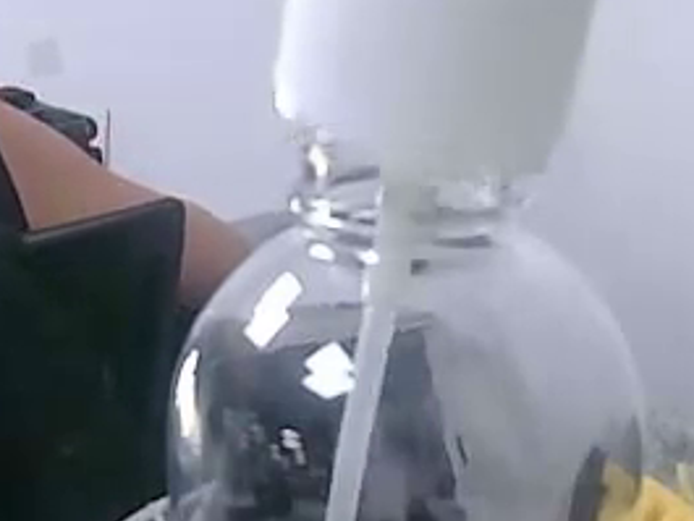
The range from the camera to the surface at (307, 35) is 3 in.
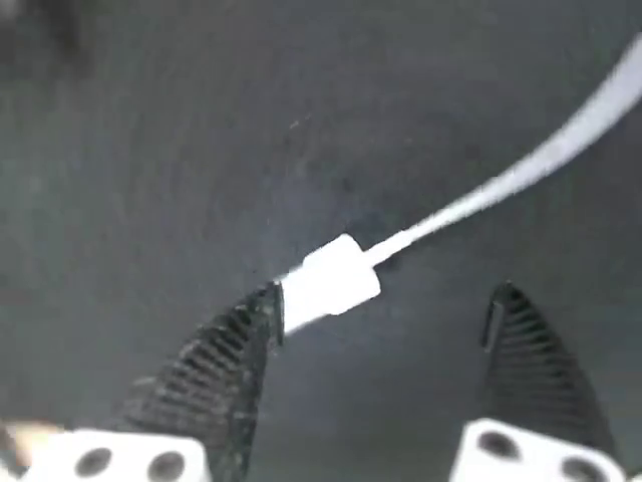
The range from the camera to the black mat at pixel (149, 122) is 5 in.
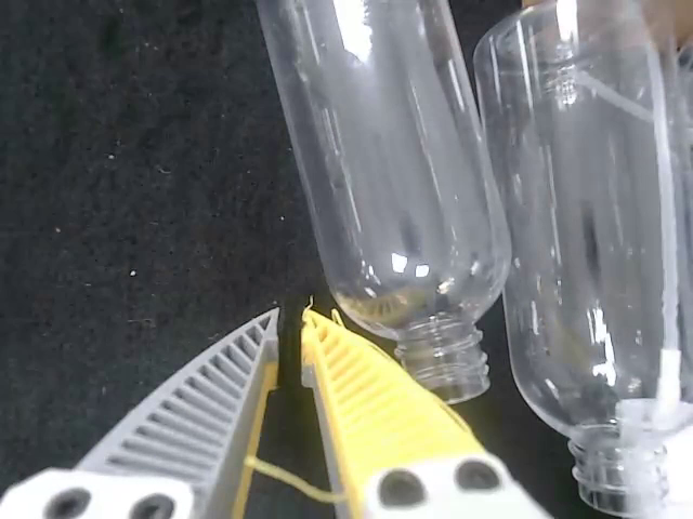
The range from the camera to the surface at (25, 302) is 5 in.
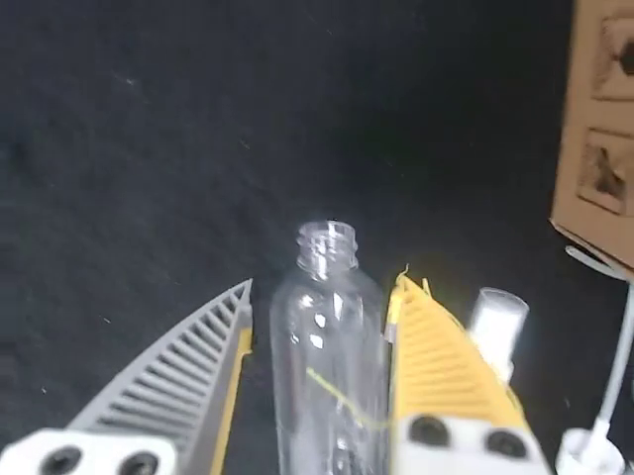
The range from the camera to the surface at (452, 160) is 6 in.
